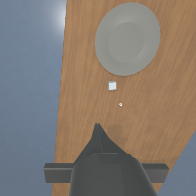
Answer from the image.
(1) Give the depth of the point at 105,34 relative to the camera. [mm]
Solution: Around 352mm.
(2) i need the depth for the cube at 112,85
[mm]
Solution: 397mm or so.
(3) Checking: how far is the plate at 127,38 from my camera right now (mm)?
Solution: I'd say 372mm.
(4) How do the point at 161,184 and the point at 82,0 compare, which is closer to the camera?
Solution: I'd say the point at 82,0.
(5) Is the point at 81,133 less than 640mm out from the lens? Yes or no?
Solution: Yes.
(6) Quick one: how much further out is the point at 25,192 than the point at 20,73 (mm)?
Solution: 577mm behind.
